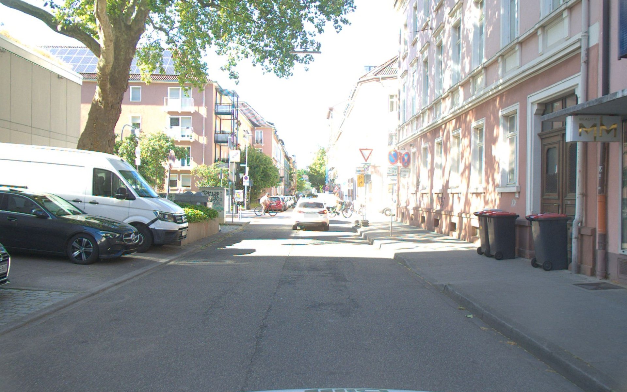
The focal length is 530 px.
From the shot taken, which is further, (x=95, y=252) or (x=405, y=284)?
(x=95, y=252)

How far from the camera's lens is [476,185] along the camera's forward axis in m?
16.8

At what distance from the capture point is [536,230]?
10724 millimetres

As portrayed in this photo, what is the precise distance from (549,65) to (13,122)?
20524 millimetres

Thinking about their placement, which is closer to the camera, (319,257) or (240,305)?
(240,305)

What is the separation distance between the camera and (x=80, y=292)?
8.60 metres

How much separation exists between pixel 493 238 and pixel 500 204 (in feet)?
6.99

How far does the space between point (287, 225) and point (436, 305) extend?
2147 cm

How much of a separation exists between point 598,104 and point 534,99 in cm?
455

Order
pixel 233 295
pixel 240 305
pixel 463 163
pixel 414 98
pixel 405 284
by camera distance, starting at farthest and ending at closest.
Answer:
pixel 414 98
pixel 463 163
pixel 405 284
pixel 233 295
pixel 240 305

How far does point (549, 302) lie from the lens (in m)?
7.26

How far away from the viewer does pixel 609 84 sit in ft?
29.8

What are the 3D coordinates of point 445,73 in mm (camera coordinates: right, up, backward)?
(4917, 4416, -20380)

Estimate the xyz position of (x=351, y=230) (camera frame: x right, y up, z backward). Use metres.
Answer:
(1.66, -1.80, -26.82)

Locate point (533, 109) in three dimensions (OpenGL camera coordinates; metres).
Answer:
(5.03, 1.85, -12.33)

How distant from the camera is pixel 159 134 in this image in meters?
44.3

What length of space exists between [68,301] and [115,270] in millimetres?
3035

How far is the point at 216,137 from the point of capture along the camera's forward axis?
54.2 m

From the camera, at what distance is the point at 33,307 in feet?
24.1

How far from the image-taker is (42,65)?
24.0 m

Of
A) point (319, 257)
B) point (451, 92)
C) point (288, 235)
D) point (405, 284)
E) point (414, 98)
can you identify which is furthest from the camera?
point (414, 98)

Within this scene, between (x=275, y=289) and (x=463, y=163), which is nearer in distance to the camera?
(x=275, y=289)

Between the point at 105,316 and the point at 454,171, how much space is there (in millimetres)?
14713
